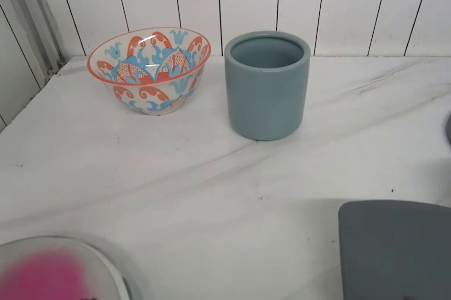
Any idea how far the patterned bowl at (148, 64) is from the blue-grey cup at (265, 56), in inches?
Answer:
It comes to 5.4 inches.
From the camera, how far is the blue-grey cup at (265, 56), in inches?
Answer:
The camera is 11.5 inches from the blue-grey cup at (265, 56).
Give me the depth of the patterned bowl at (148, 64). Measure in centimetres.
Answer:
34.8 centimetres, roughly.
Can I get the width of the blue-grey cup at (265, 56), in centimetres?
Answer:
Close to 6.6 centimetres.
